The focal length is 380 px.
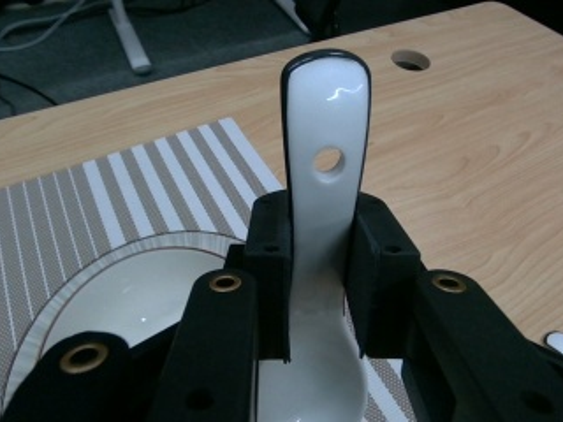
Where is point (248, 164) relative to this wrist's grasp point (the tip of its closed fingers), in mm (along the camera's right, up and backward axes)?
(-40, 51, -247)

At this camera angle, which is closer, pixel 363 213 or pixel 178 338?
pixel 178 338

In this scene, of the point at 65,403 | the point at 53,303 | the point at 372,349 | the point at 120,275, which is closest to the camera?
the point at 65,403

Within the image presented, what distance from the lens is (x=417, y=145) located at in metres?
0.385

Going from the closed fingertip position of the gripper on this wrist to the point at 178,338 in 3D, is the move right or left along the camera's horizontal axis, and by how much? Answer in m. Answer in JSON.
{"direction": "left", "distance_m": 0.025}

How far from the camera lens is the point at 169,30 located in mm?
1776

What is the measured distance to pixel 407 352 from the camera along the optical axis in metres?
0.079

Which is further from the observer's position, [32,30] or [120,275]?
[32,30]

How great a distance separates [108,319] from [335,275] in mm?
163

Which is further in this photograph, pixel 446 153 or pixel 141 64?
pixel 141 64

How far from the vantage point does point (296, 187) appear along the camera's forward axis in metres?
0.088

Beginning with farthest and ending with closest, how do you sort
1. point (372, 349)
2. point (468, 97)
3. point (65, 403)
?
point (468, 97) > point (372, 349) > point (65, 403)

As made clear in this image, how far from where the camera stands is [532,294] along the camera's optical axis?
0.949 ft

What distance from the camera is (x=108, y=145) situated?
37.0 centimetres

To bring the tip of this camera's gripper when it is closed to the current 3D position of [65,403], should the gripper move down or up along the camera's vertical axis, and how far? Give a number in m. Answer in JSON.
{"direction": "down", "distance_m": 0.018}

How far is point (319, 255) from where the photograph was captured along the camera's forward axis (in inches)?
3.77

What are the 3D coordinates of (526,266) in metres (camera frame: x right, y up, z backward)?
(0.196, -0.044, -0.304)

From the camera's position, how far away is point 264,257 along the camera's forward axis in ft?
0.249

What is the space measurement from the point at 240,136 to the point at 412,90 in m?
0.211

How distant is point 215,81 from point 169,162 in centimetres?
13.5

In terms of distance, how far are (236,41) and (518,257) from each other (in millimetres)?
1692

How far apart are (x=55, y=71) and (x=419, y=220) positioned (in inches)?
67.44

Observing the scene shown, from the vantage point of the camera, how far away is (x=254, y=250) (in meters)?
0.077

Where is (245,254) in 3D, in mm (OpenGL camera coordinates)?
(-7, -9, -77)

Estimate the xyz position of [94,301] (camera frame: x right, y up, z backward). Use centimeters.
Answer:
(-10.1, -4.9, -20.5)

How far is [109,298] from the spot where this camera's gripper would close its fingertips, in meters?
0.147

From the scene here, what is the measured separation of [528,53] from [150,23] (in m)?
1.762
